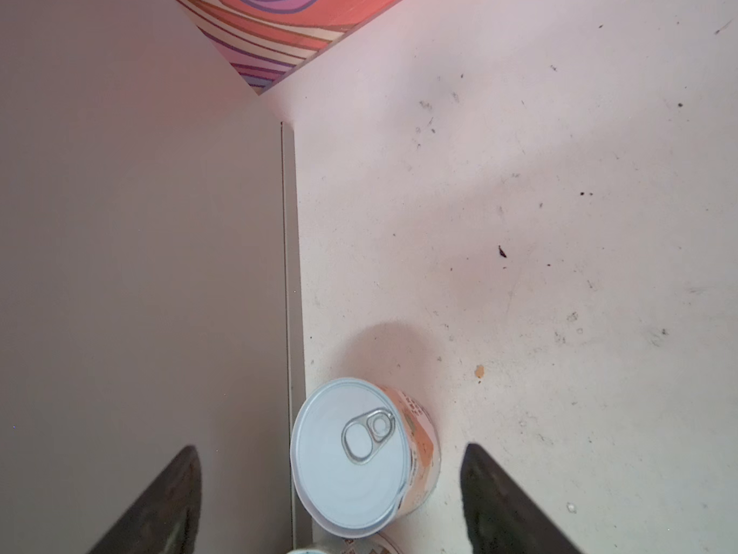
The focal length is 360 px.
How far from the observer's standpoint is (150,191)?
8.15 inches

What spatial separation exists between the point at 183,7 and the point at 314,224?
313 mm

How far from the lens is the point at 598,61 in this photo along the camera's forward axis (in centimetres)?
28.5

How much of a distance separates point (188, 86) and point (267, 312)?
17.9 centimetres

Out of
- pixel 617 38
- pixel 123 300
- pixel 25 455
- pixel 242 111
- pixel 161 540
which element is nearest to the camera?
pixel 161 540

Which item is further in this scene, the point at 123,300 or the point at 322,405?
the point at 322,405

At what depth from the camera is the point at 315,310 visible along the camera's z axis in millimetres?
323

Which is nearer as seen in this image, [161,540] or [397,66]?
[161,540]

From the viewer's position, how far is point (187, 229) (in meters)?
0.229

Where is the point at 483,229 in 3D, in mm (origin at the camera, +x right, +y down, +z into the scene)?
(83, -34, 281)

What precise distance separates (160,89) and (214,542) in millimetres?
271

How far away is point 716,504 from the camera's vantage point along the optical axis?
0.641 ft

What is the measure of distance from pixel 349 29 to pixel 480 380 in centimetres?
42.5

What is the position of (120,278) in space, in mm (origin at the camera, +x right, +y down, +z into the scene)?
(-131, 1, 177)

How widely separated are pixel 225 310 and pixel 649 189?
11.12 inches

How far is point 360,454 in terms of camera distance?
20.7 cm

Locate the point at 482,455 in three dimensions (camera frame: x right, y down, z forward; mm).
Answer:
(26, 40, 94)

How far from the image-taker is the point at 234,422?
0.758 feet

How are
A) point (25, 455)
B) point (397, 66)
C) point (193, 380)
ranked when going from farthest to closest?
point (397, 66), point (193, 380), point (25, 455)

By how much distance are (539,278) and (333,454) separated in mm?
168

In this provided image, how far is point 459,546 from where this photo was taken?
0.751 feet

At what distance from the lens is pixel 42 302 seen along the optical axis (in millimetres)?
140

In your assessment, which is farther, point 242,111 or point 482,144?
point 242,111
